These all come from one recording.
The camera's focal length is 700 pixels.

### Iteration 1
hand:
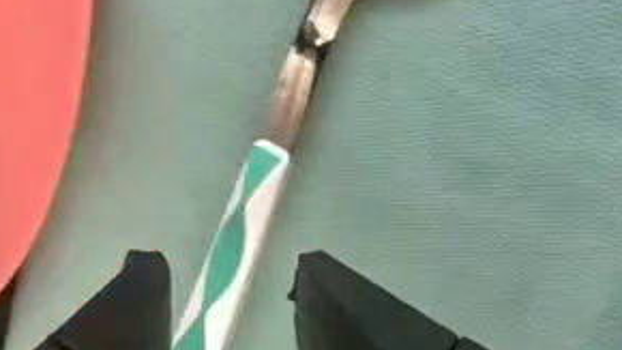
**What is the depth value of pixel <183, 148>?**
124 millimetres


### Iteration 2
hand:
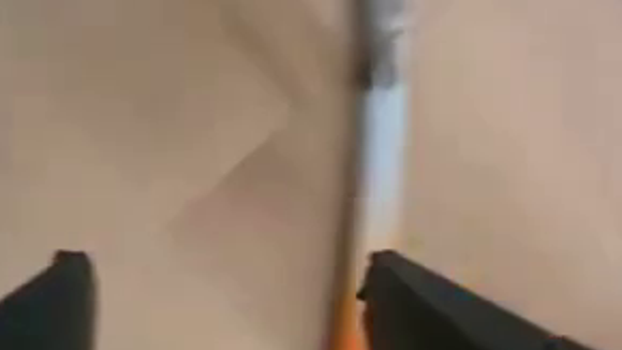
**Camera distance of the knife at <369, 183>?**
174 millimetres

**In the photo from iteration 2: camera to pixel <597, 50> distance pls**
192 millimetres

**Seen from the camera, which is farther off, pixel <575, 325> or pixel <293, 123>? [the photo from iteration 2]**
pixel <575, 325>

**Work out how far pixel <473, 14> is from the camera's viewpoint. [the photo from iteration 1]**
99 millimetres

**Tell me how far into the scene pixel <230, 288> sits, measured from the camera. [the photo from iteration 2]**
168 millimetres

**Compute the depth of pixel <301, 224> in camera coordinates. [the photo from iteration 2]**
171 millimetres

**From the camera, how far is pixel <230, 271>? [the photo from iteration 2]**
167 millimetres

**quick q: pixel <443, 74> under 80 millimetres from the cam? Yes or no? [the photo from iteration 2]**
no

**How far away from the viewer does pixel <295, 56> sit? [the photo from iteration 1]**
111 millimetres

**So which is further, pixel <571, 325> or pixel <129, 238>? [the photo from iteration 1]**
pixel <129, 238>

